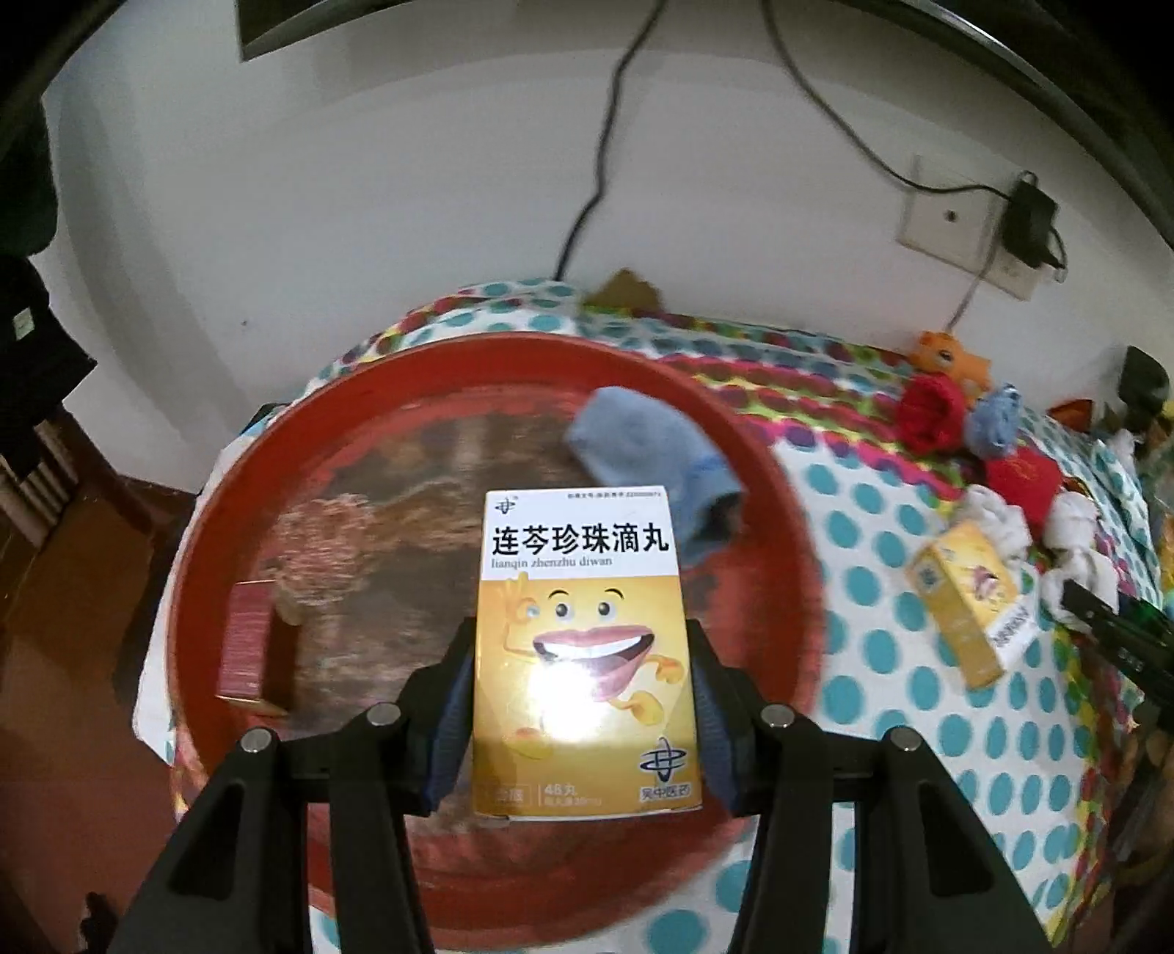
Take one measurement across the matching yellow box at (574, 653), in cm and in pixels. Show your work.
True span ≈ 5.0 cm
Edges: (475, 657), (687, 649)
Span in the image = √((687 - 475)² + (657 - 649)²) = 212 px
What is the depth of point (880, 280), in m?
0.291
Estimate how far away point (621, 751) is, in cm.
9.0
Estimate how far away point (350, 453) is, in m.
0.270
